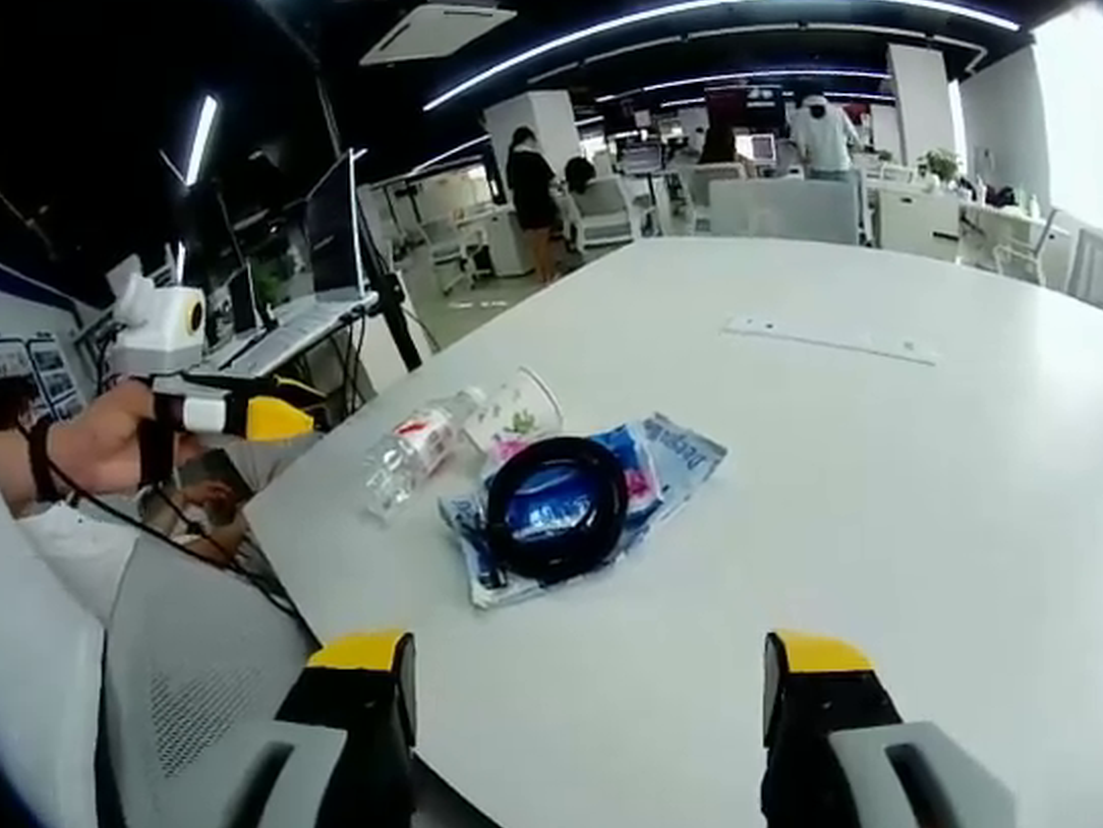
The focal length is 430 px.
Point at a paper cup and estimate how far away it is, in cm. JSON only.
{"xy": [524, 407], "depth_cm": 38.4}
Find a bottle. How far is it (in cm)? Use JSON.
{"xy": [416, 448], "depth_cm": 39.1}
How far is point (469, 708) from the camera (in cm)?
21.9
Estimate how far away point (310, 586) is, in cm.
32.5
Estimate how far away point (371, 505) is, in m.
0.405
